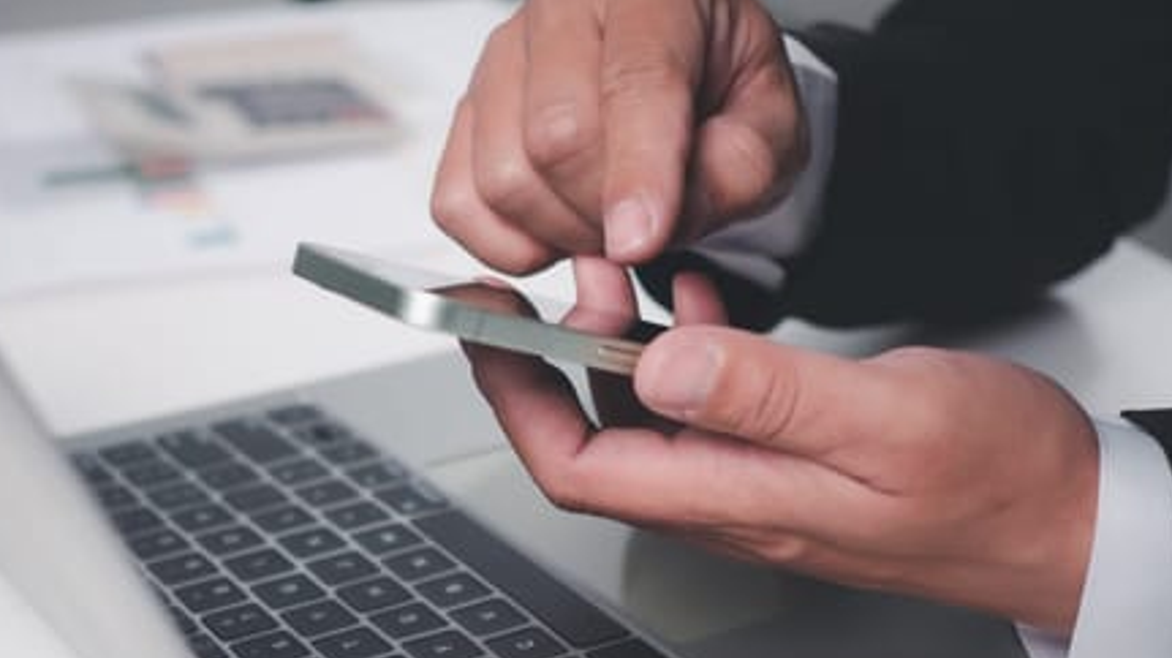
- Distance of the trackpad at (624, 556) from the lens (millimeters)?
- Approximately 787 mm.
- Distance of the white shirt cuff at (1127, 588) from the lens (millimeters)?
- Approximately 734 mm.
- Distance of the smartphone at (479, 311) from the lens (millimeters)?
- Approximately 620 mm.
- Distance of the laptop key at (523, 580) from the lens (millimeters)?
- Approximately 765 mm.
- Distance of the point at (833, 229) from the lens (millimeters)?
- Approximately 924 mm.
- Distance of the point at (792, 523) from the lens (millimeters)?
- Approximately 686 mm.
